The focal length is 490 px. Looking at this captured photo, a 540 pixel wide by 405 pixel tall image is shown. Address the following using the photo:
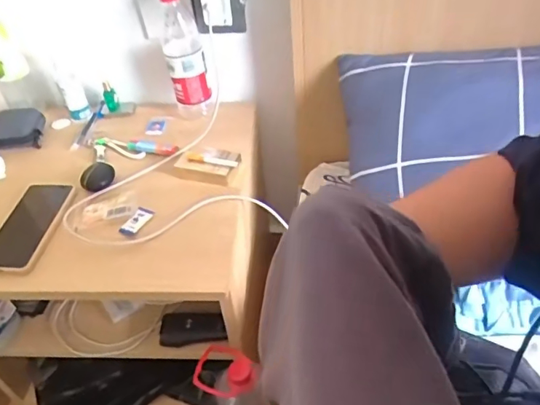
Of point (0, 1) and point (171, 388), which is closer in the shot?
point (171, 388)

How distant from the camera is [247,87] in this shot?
91.5cm

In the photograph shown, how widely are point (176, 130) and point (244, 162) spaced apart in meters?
0.17

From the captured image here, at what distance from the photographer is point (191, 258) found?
0.64m

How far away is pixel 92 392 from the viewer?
0.88m

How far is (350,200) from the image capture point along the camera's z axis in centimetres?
25.1

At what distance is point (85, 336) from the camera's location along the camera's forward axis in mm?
790

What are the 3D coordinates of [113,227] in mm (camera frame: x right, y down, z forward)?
(-218, 35, 692)

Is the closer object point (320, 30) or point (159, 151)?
point (159, 151)

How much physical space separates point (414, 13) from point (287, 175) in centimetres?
38.3

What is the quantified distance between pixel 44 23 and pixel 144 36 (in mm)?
438

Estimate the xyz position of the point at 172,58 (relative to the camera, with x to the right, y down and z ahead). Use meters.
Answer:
(-0.157, -0.230, 0.794)

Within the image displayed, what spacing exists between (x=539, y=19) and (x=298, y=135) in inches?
19.94

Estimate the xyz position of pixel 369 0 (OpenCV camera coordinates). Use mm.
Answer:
(160, -324, 790)

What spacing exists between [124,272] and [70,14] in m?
0.74

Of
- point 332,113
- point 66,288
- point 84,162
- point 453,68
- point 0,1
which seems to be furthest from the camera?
point 0,1

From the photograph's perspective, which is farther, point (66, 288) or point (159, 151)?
point (159, 151)

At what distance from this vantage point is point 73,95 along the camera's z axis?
2.896 ft

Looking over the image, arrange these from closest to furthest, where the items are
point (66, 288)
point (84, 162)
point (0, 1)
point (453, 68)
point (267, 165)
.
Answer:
point (66, 288) → point (453, 68) → point (84, 162) → point (267, 165) → point (0, 1)

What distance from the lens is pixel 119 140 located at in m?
0.84

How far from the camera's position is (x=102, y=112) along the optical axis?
0.90m

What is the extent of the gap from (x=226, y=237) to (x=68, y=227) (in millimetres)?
222

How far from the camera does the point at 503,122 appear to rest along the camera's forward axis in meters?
0.72
